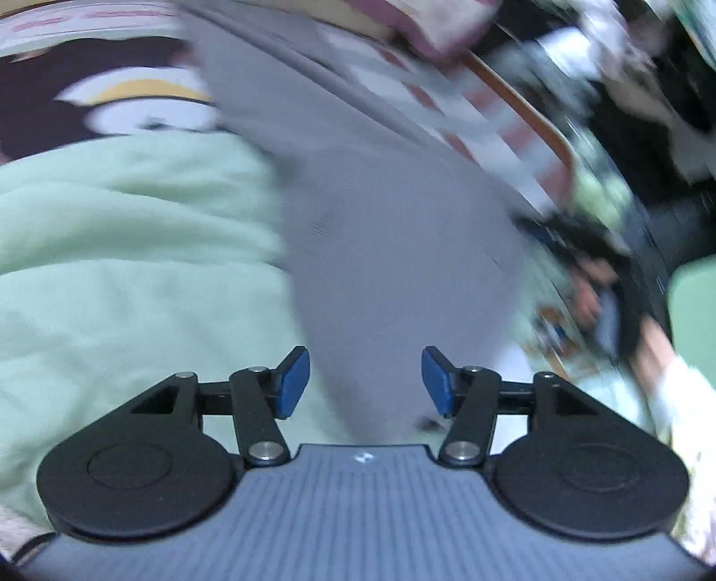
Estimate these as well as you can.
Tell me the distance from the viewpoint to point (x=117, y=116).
about 20.5 centimetres
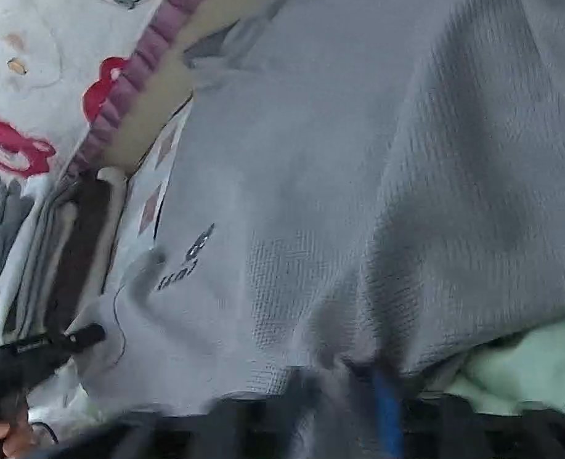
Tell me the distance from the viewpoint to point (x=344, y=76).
about 31.2 centimetres
